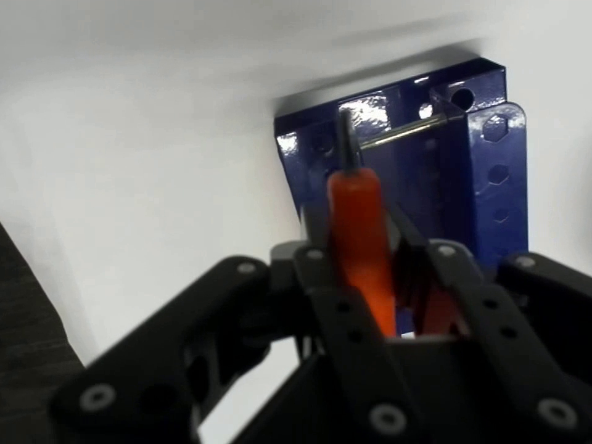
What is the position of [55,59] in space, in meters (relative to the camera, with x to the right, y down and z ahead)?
(-0.127, -0.086, 0.236)

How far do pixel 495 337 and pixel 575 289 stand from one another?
3.7 cm

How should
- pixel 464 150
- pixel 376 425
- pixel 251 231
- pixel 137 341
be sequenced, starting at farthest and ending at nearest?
pixel 251 231
pixel 464 150
pixel 137 341
pixel 376 425

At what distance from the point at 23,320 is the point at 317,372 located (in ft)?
5.367

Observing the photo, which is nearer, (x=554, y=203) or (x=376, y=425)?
(x=376, y=425)

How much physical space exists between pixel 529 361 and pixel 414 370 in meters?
0.020

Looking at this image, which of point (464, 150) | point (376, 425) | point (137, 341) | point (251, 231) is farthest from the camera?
point (251, 231)

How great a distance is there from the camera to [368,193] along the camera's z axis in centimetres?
14.1

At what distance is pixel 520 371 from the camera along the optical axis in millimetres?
79

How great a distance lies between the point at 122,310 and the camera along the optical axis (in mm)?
305

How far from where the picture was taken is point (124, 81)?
24.3cm

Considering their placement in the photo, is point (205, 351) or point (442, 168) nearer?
point (205, 351)

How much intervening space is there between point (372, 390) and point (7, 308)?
164.8 cm

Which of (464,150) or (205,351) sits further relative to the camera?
(464,150)

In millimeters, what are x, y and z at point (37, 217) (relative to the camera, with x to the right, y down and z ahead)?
(-159, -2, 274)

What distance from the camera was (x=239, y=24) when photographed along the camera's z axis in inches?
9.20

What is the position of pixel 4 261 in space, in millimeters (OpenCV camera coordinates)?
(-884, 120, 1349)

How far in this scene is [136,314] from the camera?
1.005 ft

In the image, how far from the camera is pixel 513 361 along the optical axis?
0.270 feet

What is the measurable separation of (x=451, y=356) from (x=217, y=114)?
0.197m

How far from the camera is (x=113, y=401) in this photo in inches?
3.01

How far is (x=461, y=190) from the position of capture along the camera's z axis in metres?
0.241

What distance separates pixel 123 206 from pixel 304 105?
0.410 feet
